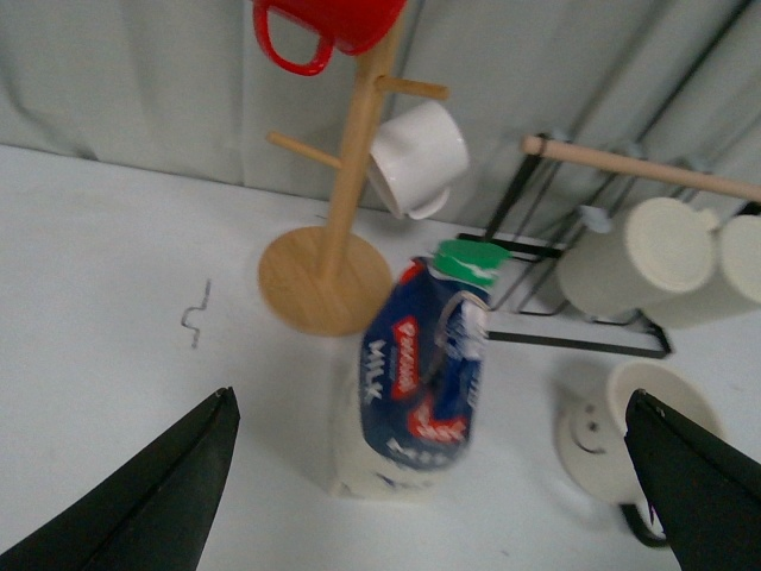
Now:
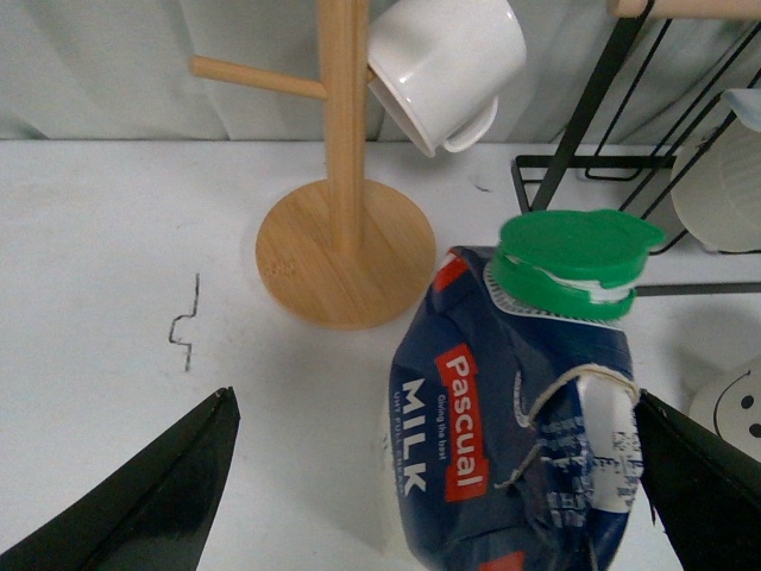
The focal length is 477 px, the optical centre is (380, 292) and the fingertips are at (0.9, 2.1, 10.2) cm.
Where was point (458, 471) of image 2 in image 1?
[400, 385]
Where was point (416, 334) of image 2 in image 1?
[382, 315]
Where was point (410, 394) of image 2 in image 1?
[374, 349]
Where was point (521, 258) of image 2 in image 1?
[446, 254]
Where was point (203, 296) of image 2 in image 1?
[212, 296]
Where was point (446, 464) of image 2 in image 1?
[393, 383]
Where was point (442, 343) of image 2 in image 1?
[398, 316]
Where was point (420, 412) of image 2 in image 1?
[380, 358]
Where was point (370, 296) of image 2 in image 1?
[340, 313]
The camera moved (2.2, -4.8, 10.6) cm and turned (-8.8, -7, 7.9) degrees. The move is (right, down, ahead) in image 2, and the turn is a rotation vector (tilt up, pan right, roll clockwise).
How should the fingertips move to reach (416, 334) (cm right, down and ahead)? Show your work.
Same point in image 1: (382, 315)
Lens distortion: small
Without the rotation = (382, 315) rotated by (8.8, 7, -7.9) degrees = (439, 237)
Shift in y = 237 − 334 = -97 px
Pixels from centre = 237 − 292 = -55 px
Depth = (focal length × move down − pixels from centre × move ahead) / shift = (477 × (-4.8) − (-55) × 10.6) / (-97) = (-2289.6 − (-583)) / (-97) = -1706.6 / (-97) = 17.6 cm
Right of the camera = (x − centre x) × depth / focal length = (416 − 380) × 17.6 / 477 = 1.3 cm
Down from the camera = (y − centre y) × depth / focal length = (334 − 292) × 17.6 / 477 = 1.5 cm
From the fingertips = (right, down, depth) − fingertips = (1.3, 1.5, 17.6) − (0.9, 2.1, 10.2) = (0.4, -0.6, 7.4) cm
Between the fingers? no
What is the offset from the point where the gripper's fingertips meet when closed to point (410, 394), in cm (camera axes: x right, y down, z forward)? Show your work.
Same point in image 1: (374, 349)
Lens distortion: small
Without the rotation = (374, 349) rotated by (8.8, 7, -7.9) degrees = (435, 272)
Shift in y = 272 − 394 = -122 px
Pixels from centre = 272 − 292 = -20 px
Depth = (focal length × move down − pixels from centre × move ahead) / shift = (477 × (-4.8) − (-20) × 10.6) / (-122) = (-2289.6 − (-212)) / (-122) = -2077.6 / (-122) = 17.0 cm
Right of the camera = (x − centre x) × depth / focal length = (410 − 380) × 17.0 / 477 = 1.1 cm
Down from the camera = (y − centre y) × depth / focal length = (394 − 292) × 17.0 / 477 = 3.6 cm
From the fingertips = (right, down, depth) − fingertips = (1.1, 3.6, 17.0) − (0.9, 2.1, 10.2) = (0.2, 1.5, 6.8) cm
Between the fingers? no
